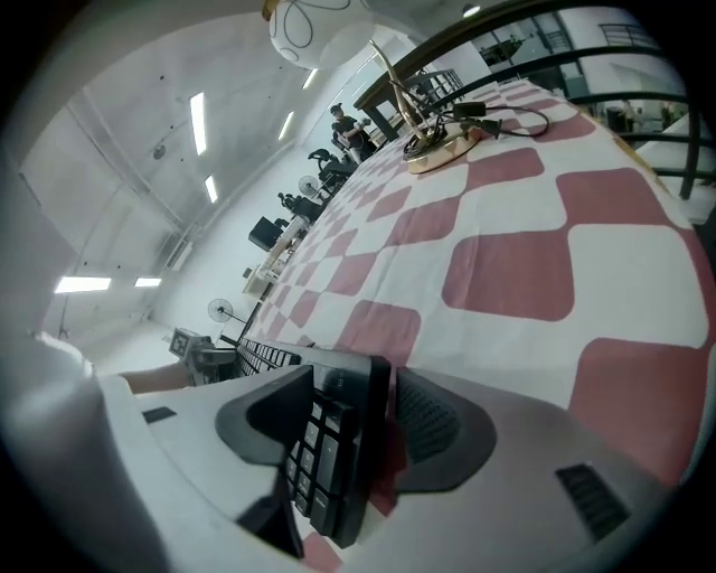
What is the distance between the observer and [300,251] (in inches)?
23.09

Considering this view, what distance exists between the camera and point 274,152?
5.26 metres

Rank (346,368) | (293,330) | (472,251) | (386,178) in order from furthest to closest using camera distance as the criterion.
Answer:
(386,178)
(293,330)
(472,251)
(346,368)

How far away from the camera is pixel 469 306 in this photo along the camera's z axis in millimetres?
101

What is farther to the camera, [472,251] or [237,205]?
[237,205]

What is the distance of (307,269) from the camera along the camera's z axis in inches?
15.77

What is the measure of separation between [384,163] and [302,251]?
15.48 inches

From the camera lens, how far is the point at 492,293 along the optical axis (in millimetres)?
93

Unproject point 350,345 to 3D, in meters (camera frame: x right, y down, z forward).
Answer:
(-0.006, 0.059, 0.161)

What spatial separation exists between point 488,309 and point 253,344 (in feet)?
0.86

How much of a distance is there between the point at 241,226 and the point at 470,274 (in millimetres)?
6522

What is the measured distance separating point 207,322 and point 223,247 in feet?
8.15

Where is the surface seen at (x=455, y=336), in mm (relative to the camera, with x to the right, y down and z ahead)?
(64, 33, 98)

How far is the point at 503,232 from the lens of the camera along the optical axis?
10.5 cm

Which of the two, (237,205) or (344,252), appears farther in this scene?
(237,205)

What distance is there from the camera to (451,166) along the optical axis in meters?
0.20

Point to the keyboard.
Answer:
[337, 449]

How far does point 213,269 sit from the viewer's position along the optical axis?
14.655ft
